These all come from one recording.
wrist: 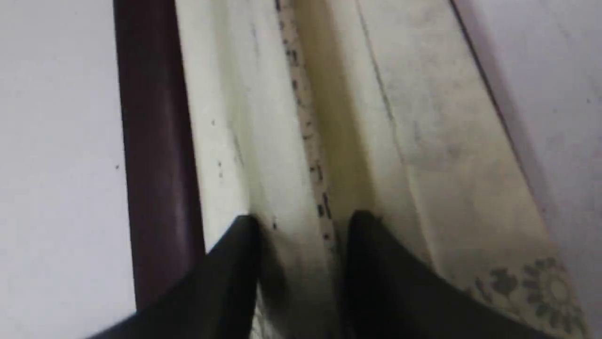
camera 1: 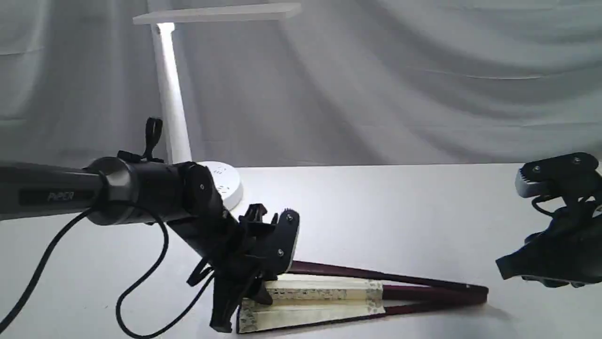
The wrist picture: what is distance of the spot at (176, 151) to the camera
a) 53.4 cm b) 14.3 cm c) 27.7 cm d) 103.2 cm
b
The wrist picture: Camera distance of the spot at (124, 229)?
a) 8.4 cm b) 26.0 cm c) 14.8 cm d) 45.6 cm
c
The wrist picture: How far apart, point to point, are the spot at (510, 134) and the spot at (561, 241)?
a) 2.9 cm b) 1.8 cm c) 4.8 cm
a
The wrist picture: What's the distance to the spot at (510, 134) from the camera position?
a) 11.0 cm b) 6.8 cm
a
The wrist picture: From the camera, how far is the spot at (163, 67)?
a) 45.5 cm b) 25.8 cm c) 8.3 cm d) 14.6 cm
d
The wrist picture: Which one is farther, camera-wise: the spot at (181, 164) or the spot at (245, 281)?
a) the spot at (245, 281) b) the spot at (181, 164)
b
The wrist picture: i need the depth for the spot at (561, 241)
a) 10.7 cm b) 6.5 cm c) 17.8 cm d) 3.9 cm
a
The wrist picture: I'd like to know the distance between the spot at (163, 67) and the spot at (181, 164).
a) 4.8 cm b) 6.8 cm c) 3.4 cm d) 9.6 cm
c
